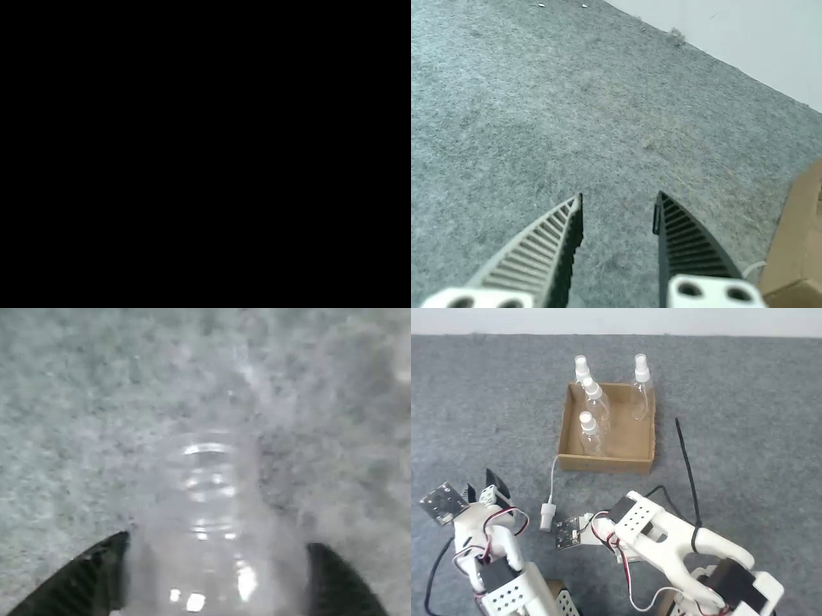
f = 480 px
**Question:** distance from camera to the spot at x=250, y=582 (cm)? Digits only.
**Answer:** 12.2

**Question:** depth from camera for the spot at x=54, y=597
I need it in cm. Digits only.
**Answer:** 10.1

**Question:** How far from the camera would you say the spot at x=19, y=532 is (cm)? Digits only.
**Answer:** 12.7

